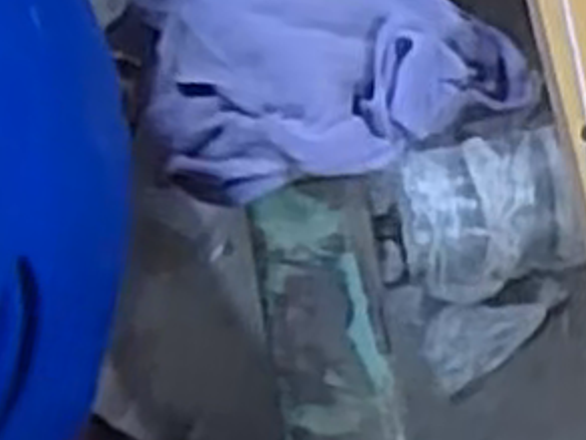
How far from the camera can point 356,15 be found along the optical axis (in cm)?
64.6

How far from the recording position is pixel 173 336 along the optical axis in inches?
53.59

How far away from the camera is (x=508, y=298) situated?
1.343 metres

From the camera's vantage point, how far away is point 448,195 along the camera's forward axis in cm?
62.9

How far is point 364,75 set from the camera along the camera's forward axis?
63.7 cm

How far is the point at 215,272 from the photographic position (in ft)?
4.544

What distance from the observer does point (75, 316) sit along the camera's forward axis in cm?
50.9

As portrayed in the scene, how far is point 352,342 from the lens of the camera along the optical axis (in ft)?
2.033
